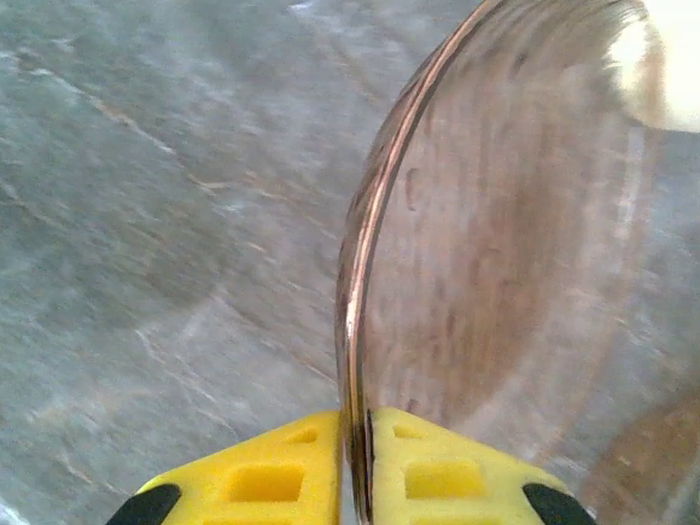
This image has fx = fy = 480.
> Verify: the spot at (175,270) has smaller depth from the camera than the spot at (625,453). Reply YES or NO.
YES.
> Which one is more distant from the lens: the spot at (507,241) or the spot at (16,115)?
spot at (507,241)
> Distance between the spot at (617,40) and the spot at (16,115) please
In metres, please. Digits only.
0.160
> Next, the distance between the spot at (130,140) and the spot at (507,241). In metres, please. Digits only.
0.115
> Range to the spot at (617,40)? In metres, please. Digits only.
0.144
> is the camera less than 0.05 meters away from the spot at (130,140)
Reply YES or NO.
NO.
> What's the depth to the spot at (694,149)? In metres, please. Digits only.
0.188
